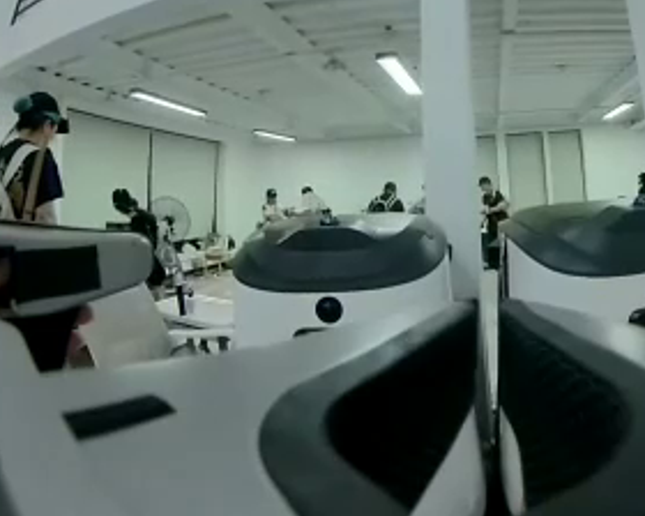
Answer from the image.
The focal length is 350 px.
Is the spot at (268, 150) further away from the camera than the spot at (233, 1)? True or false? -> True.
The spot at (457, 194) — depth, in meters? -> Roughly 1.35 metres.
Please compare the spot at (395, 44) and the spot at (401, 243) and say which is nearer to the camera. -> The spot at (401, 243).
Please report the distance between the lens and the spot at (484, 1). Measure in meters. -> Roughly 1.86 metres.
